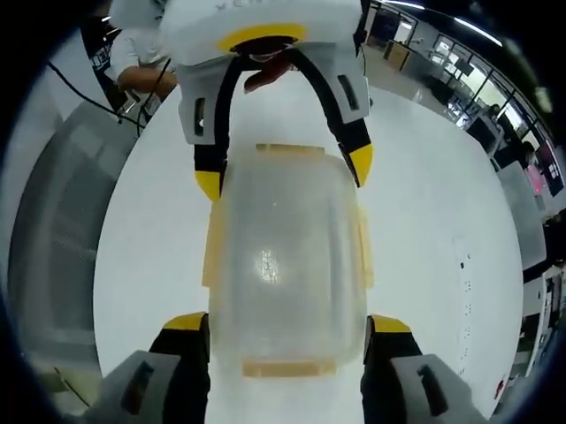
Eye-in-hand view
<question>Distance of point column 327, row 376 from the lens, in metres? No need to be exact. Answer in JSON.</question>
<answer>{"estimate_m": 0.15}</answer>
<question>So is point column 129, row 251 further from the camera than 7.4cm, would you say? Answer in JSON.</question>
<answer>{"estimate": true}</answer>
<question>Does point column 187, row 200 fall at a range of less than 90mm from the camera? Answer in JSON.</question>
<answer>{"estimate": false}</answer>
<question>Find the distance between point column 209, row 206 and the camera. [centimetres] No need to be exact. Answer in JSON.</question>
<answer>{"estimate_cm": 21}</answer>
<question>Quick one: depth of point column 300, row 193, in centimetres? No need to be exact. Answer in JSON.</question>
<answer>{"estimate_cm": 19}</answer>
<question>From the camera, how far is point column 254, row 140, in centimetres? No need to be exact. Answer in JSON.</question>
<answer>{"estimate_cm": 25}</answer>
